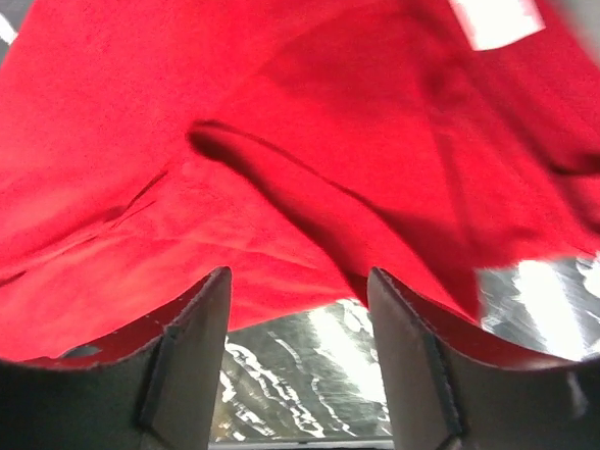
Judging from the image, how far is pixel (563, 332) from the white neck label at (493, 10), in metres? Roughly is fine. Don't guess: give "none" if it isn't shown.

Roughly 0.19 m

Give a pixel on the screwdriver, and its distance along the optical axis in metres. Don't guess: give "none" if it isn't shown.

none

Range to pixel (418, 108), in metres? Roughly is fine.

Roughly 0.17 m

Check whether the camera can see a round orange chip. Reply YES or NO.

NO

